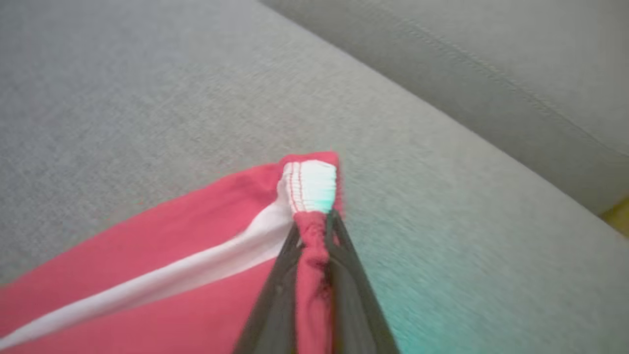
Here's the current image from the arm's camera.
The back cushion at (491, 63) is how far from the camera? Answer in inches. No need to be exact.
approx. 10 inches
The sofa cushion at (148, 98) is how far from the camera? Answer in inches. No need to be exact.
approx. 5 inches
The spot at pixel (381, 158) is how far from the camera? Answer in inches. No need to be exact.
approx. 5 inches
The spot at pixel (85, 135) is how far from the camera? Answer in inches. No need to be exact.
approx. 5 inches
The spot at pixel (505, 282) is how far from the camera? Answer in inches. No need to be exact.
approx. 5 inches
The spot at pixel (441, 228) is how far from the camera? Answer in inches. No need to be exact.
approx. 5 inches
